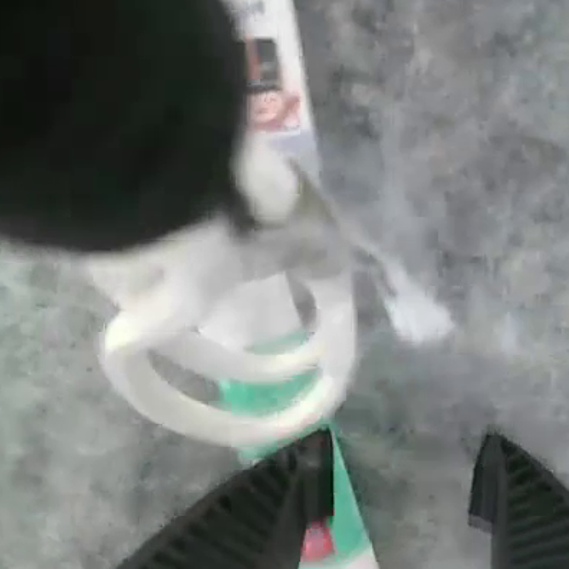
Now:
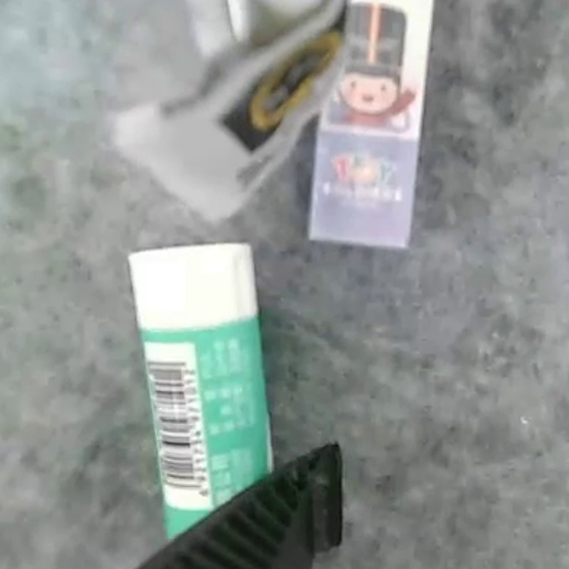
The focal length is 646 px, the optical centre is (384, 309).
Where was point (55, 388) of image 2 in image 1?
[101, 425]
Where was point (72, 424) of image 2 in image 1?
[124, 450]
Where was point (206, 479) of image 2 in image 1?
moved
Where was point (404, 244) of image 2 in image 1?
moved
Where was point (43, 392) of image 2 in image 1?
[94, 430]
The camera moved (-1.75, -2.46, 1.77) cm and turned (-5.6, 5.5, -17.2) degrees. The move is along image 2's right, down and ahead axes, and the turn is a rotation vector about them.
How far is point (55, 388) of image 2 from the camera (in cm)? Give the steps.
Same point in image 1: (101, 425)
Lens distortion: small
Without the rotation = (101, 425) rotated by (5.6, -5.5, 17.2) degrees = (13, 264)
Parallax in y = 264 - 388 = -124 px
Pixels from centre = 264 - 309 = -45 px
Depth = (focal length * move down - pixels from centre * move ahead) / parallax = (646 * (-2.46) - (-45) * 1.77) / (-124) = (-1589.16 - (-79.65)) / (-124) = -1509.51 / (-124) = 12.2 cm
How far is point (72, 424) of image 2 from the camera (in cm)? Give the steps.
Same point in image 1: (124, 450)
Lens distortion: small
Without the rotation = (124, 450) rotated by (5.6, -5.5, 17.2) degrees = (31, 296)
Parallax in y = 296 - 424 = -128 px
Pixels from centre = 296 - 309 = -13 px
Depth = (focal length * move down - pixels from centre * move ahead) / parallax = (646 * (-2.46) - (-13) * 1.77) / (-128) = (-1589.16 - (-23.01)) / (-128) = -1566.15 / (-128) = 12.2 cm
